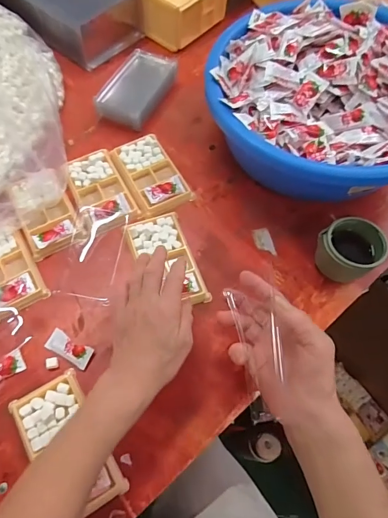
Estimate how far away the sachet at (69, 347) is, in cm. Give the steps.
Edge pixels: (49, 337), (89, 361)
True size ≈ 5.7 cm
Size in the image = √((89 − 49)² + (361 − 337)²) = 47 px
Focal length ≈ 360 px
Depth = focal length × true size / size in the image = 360 × 5.7 / 47 = 43.7 cm
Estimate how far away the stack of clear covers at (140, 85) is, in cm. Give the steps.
Edge pixels: (159, 55), (111, 121)
True size ≈ 13.4 cm
Size in the image = √((159 − 111)² + (121 − 55)²) = 82 px
Depth = focal length × true size / size in the image = 360 × 13.4 / 82 = 58.8 cm
